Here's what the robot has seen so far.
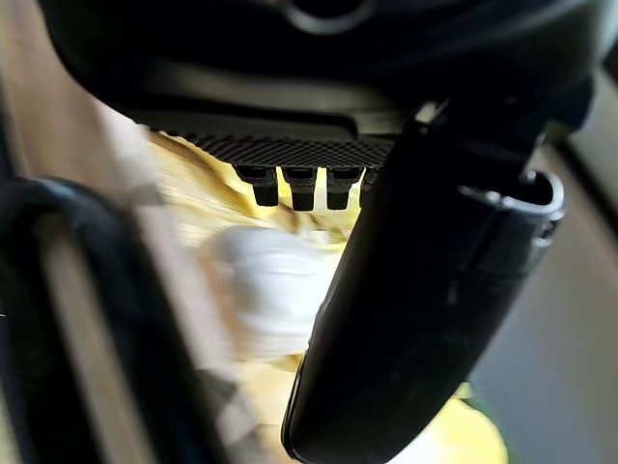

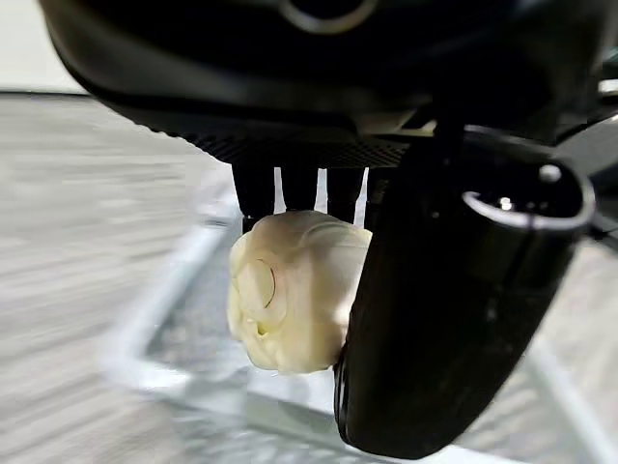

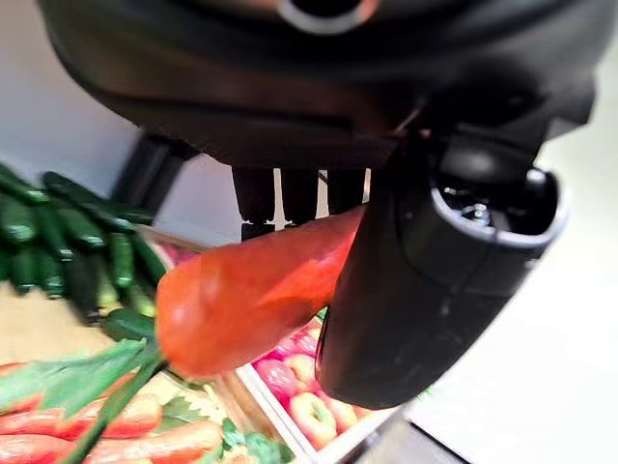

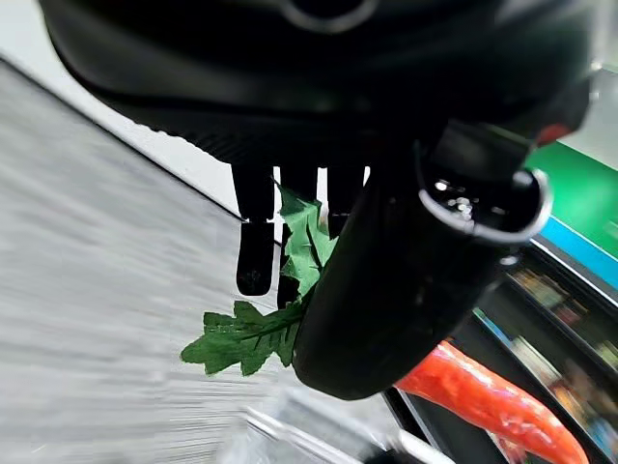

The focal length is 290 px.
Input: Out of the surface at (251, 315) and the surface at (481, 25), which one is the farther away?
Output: the surface at (251, 315)
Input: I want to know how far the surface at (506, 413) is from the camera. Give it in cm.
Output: 14.2cm
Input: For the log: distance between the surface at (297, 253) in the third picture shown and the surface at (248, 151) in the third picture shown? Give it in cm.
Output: 3.6cm
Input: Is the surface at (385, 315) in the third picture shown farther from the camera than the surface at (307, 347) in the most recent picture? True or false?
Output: false
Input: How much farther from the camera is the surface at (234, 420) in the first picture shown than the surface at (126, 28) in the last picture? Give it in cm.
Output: 4.5cm
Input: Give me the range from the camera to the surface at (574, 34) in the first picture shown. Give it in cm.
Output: 3.8cm
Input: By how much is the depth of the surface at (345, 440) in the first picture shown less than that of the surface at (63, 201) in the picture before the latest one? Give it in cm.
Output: 39.7cm
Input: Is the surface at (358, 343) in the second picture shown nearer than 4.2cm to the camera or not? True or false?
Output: false
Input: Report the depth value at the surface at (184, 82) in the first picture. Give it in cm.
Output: 4.6cm
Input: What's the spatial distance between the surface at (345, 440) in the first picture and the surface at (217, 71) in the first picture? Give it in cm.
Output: 7.0cm
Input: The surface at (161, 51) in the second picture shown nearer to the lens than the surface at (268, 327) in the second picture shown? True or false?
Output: true
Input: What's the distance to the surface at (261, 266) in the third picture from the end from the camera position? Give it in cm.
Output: 10.9cm
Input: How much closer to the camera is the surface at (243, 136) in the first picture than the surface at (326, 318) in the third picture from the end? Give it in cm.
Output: 2.5cm
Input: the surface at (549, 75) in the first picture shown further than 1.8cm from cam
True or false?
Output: true
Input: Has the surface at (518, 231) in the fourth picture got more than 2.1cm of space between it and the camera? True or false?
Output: true
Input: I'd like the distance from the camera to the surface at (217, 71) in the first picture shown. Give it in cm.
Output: 4.4cm
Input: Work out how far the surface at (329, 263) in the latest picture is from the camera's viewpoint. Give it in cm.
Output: 7.5cm
